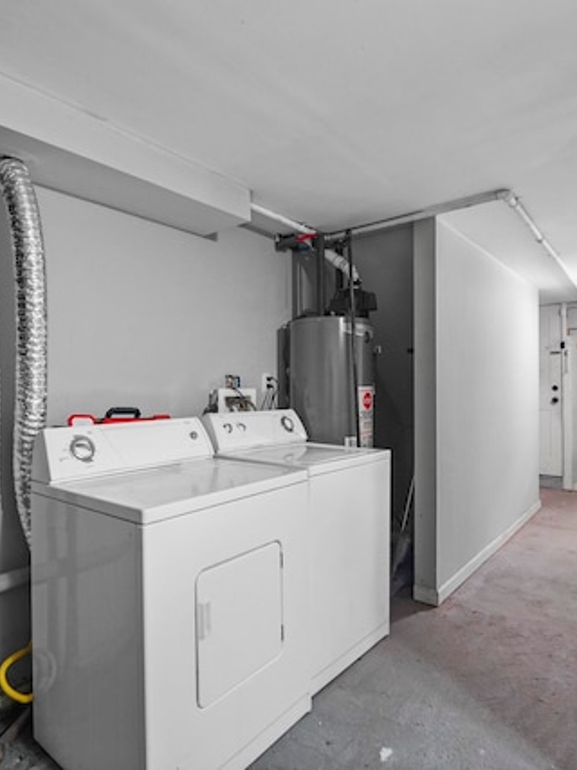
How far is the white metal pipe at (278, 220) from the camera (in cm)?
289.2
